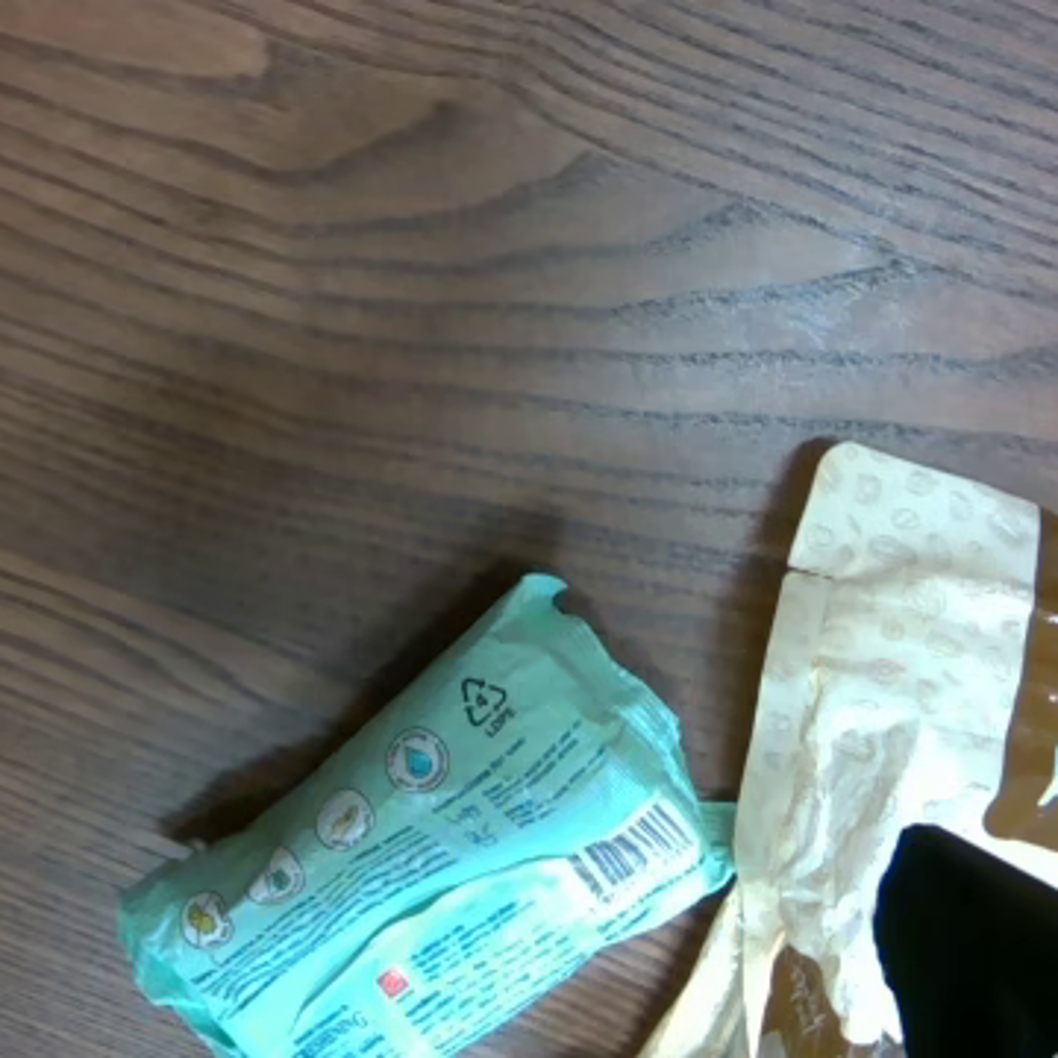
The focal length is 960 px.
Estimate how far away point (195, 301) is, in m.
0.203
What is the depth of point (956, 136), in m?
0.182
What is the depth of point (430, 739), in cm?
19.4
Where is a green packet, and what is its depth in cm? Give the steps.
Position in the image: (498, 839)
Edge pixels: (333, 756), (527, 1003)
Apparent span = sqrt((527 - 333)**2 + (1003 - 756)**2) = 314 px
True span ~ 6.9 cm
Depth = focal length * true span / apparent span = 960 * 6.9 / 314 = 21.1 cm
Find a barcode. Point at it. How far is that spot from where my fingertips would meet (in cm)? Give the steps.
Where the fingertips would meet: pixel (402, 869), depth ~ 9.5 cm
Barcode: pixel (653, 841), depth ~ 19.6 cm
Forward = object depth - fingertip depth = 19.6 - 9.5 = 10.1 cm
Right of the fingertips ~ 5.1 cm
Down from the fingertips ~ 3.0 cm
Total distance = sqrt(forward**2 + right**2 + down**2) = sqrt(10.1**2 + 5.1**2 + 3.0**2) = 11.7 cm
